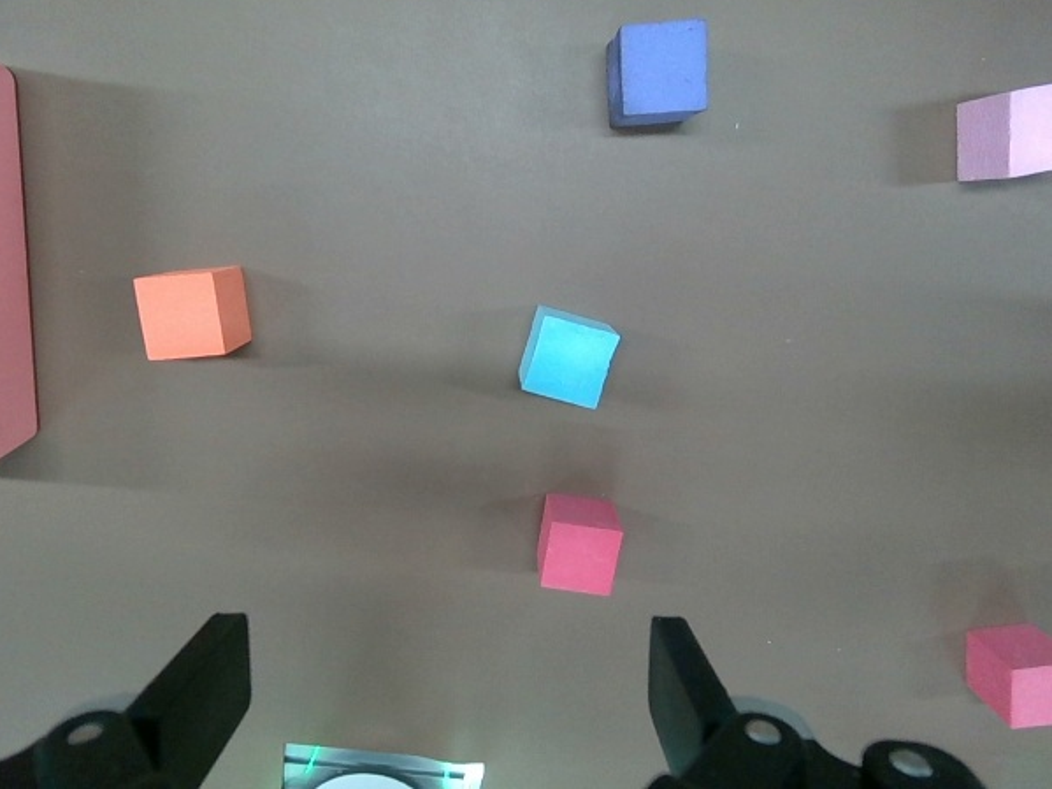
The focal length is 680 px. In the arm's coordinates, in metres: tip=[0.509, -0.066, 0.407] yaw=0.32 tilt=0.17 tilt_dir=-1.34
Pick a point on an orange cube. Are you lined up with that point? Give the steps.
Orange cube: pixel (192, 310)
Spot straight below the gripper: (489, 322)
Gap right in the image ≈ -0.220 m
Gap up in the image ≈ 0.024 m
Image right, in the arm's axes = (cos(yaw), sin(yaw)) = (cos(0.32), sin(0.32)) = (0.949, 0.315)
Image up, in the arm's axes = (-sin(yaw), cos(yaw)) = (-0.315, 0.949)
Move = gap right * image right + gap up * image up = -0.220 * (0.949, 0.315) + 0.024 * (-0.315, 0.949) = (-0.216, -0.047) m
New position = tip + move = (0.509, -0.066) + (-0.216, -0.047) = (0.293, -0.113) m
Distance to move = sqrt((-0.216)^2 + (-0.047)^2) = 0.221 m
Lined up (within 0.02 m)? 0.221 >= 0.02, so no
